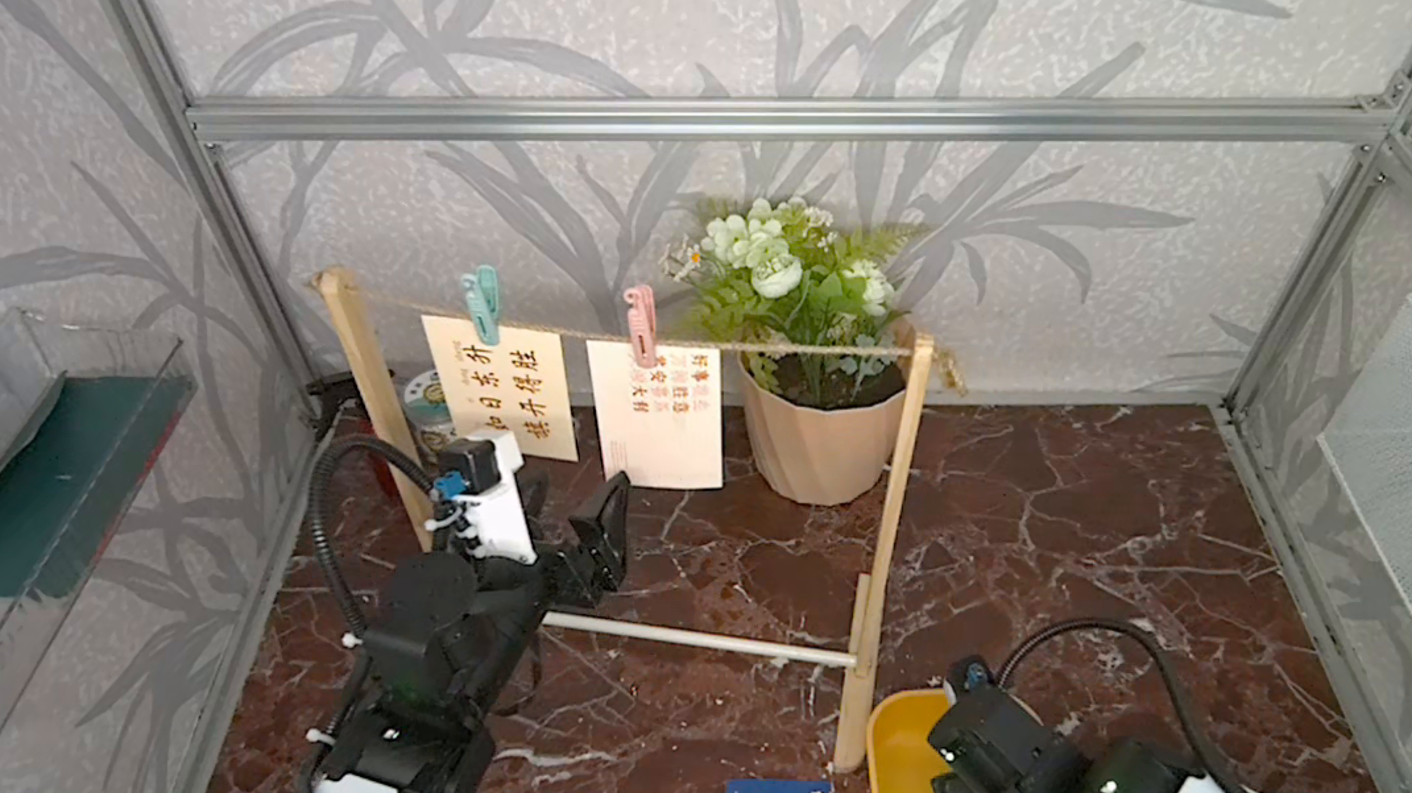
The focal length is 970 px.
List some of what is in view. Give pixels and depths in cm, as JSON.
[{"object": "green clothespin", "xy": [484, 297], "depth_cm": 64.9}, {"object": "pink clothespin", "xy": [644, 315], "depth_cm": 63.6}]
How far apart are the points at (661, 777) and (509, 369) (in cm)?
42.9
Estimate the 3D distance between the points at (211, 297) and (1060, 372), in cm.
100.1
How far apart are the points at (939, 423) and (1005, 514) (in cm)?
14.8
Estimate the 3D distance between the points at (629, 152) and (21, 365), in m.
0.573
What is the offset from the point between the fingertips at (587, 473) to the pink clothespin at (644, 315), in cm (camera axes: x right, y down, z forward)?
5.4, -10.2, -11.2
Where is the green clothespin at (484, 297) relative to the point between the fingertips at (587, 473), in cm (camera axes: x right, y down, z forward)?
-5.4, -11.7, -9.9
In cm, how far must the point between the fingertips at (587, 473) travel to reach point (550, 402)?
6.1
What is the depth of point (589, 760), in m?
0.929
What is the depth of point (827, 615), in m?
1.027
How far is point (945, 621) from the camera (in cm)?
102.7
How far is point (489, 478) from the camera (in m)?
0.639
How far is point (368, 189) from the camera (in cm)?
103.8
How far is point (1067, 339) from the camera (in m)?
1.211
